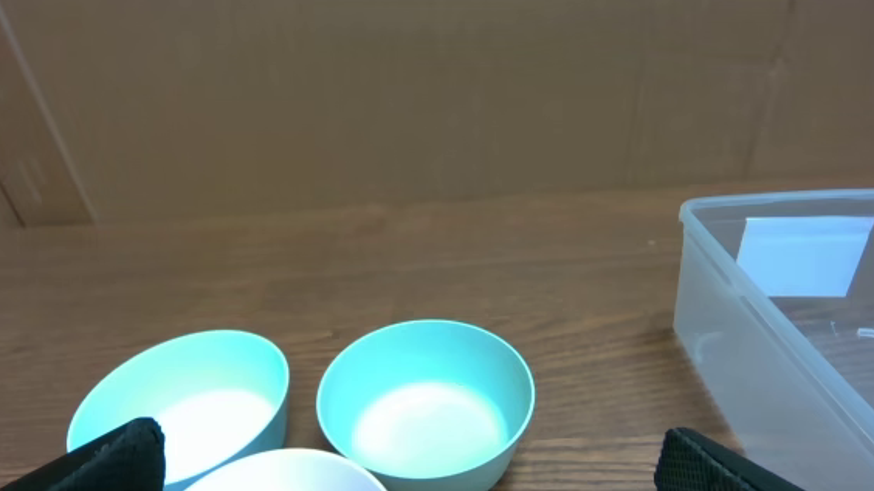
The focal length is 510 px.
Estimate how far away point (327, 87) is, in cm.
54.7
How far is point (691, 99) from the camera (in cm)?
55.2
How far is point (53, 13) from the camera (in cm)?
51.1
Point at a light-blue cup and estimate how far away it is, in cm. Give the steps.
Position in the image: (425, 394)
Endpoints: (358, 339), (504, 469)
Apparent size = sqrt((504 - 358)^2 + (469 - 339)^2) = 195 px
Actual size ≈ 11.7 cm
Distance from the camera = focal length * actual size / apparent size = 510 * 11.7 / 195 = 30.6 cm
